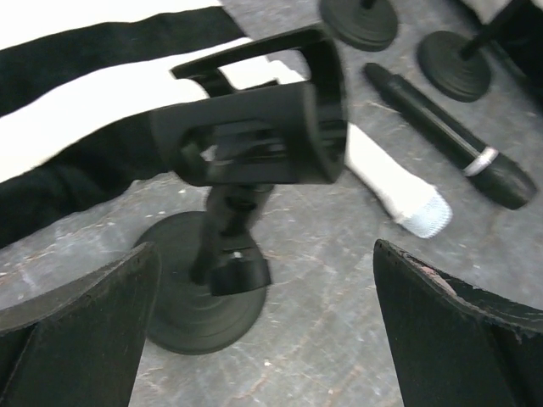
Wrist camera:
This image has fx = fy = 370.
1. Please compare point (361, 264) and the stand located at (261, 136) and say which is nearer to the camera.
stand located at (261, 136)
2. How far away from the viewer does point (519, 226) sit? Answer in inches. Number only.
16.4
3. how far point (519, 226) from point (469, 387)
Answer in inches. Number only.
16.4
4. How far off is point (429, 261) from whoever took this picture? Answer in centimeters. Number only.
36.4
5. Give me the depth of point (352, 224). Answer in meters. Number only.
0.356
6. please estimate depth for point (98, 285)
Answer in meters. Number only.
0.098
